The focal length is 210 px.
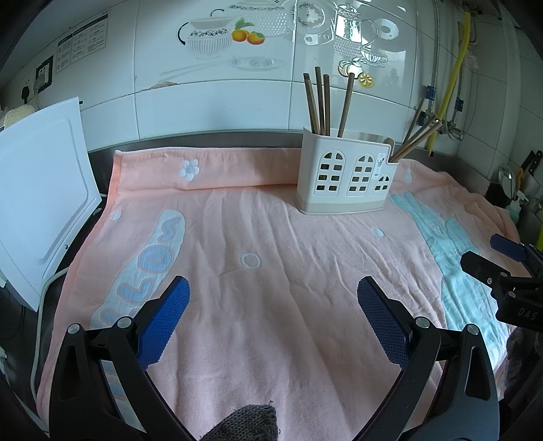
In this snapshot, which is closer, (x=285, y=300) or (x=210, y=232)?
(x=285, y=300)

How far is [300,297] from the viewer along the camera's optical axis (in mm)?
229

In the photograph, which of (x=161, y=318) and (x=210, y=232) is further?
(x=210, y=232)

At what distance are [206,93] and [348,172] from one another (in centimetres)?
31.1

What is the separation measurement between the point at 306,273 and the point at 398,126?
1.549 ft

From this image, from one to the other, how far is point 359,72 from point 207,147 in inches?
14.88

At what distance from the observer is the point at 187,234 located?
0.994 ft

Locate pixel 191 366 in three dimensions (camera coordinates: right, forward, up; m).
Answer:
(-0.078, 0.152, -0.140)

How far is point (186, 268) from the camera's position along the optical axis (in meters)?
0.25

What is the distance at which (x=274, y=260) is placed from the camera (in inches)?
10.80

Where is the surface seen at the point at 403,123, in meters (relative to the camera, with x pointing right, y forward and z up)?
(0.351, 0.444, 0.260)

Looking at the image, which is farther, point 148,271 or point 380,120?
point 380,120

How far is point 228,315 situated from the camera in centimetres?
20.3

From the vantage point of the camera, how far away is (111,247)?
261mm

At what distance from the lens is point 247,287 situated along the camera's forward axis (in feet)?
0.78

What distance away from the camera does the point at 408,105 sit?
1.348 ft

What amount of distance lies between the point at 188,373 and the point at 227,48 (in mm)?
496

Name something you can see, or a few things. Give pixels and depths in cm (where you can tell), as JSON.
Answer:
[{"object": "holder", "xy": [344, 176], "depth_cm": 33.2}, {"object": "white board", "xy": [41, 200]}]
